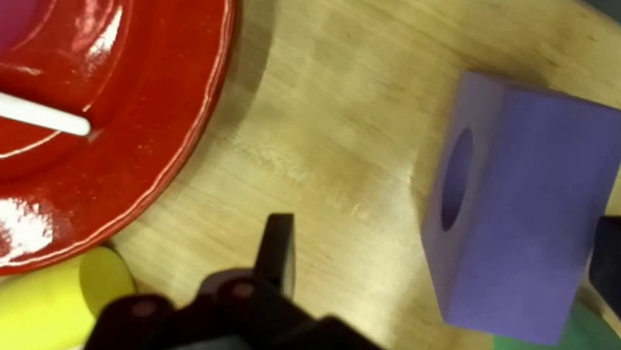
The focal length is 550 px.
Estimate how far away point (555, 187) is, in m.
0.158
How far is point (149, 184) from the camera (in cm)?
22.2
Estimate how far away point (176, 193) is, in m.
0.247
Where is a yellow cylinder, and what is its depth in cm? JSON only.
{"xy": [25, 319], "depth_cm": 22.5}
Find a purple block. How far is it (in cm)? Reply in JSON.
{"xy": [534, 148], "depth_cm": 15.6}
